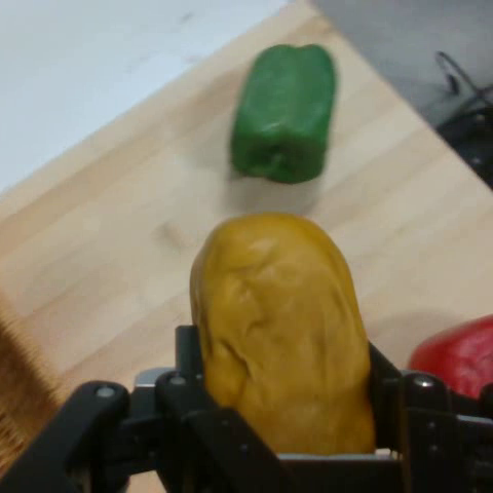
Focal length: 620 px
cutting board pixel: (113, 236)
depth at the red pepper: 13.1 in.
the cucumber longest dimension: Not in frame.
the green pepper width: 2.3 in.
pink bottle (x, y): Can't see any pink bottle.
